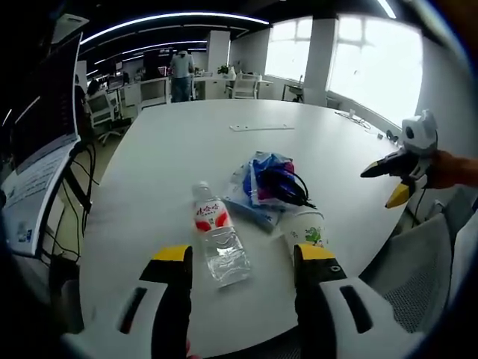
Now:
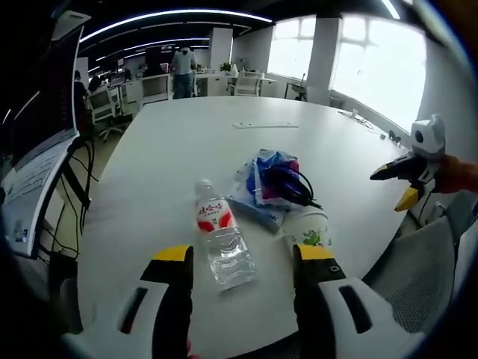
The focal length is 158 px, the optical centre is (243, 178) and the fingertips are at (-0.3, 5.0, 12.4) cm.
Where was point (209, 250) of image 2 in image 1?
[207, 250]
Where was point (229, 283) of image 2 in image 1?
[226, 280]
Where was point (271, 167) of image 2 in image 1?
[266, 168]
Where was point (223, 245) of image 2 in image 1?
[219, 244]
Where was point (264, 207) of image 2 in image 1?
[259, 207]
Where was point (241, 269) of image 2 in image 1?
[237, 267]
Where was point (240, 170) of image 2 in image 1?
[236, 172]
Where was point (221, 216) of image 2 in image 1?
[217, 216]
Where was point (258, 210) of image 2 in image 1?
[254, 210]
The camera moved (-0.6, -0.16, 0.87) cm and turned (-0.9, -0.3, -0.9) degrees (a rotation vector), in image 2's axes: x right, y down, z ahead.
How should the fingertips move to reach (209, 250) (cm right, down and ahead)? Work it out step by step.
Same point in image 1: (207, 250)
Lens distortion: small
Without the rotation = (207, 250) rotated by (0.9, 0.3, 0.9) degrees = (207, 246)
Disparity in y = 246 − 250 = -4 px, too small to triangulate
Estimated depth ≈ 17.3 cm
Right of the camera ≈ -4.1 cm
Down from the camera ≈ 8.7 cm
Offset = (right, down, depth) − fingertips = (-4.1, 8.7, 17.3) − (-0.3, 5.0, 12.4) = (-3.8, 3.7, 4.9) cm
Between the fingers? no
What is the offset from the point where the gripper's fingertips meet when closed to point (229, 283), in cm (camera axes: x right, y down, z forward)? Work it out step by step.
Same point in image 1: (226, 280)
Lens distortion: too large to triangulate
Estimated depth ≈ 17.1 cm
Right of the camera ≈ -1.8 cm
Down from the camera ≈ 13.5 cm
Offset = (right, down, depth) − fingertips = (-1.8, 13.5, 17.1) − (-0.3, 5.0, 12.4) = (-1.5, 8.5, 4.7) cm
Between the fingers? no
